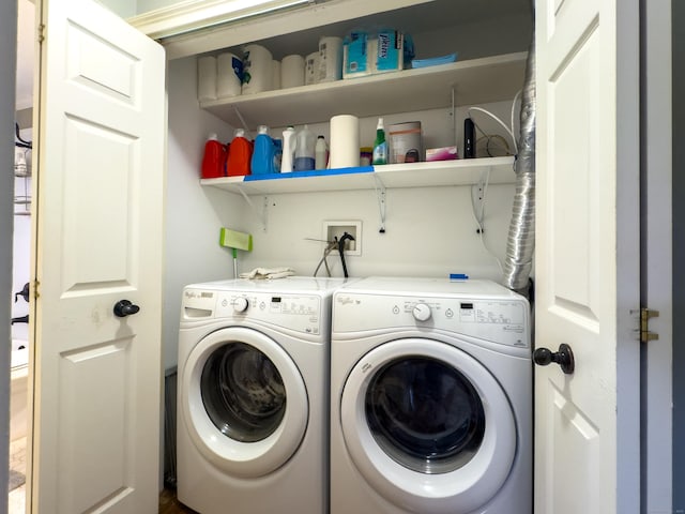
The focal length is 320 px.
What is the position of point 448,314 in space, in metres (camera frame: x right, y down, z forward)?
(0.34, 0.18, 1.03)

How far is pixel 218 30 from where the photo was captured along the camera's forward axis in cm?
126

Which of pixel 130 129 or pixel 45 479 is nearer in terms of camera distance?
pixel 45 479

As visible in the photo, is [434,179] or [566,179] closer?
[566,179]

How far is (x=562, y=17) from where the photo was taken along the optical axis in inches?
28.8

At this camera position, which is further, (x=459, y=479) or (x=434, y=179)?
(x=434, y=179)

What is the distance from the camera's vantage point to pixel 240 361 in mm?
1362

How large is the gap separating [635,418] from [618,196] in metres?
0.34

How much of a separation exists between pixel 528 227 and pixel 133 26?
1695 millimetres

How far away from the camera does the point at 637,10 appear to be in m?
0.49

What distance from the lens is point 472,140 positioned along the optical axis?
4.59 ft

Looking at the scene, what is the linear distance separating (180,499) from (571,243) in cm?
166

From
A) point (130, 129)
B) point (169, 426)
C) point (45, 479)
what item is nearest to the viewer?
point (45, 479)

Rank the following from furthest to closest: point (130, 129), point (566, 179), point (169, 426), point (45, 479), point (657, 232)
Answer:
1. point (169, 426)
2. point (130, 129)
3. point (45, 479)
4. point (566, 179)
5. point (657, 232)

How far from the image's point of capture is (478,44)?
165 centimetres

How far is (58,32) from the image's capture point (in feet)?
3.15

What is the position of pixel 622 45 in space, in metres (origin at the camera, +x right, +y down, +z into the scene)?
(0.43, -0.32, 0.49)

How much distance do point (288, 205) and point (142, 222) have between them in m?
0.93

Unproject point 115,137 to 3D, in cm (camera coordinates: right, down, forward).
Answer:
(-78, -41, 111)

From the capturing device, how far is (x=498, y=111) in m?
1.63

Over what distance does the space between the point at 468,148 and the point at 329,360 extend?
105 cm

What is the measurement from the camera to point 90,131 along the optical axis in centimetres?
104

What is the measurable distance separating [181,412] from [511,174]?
5.71ft
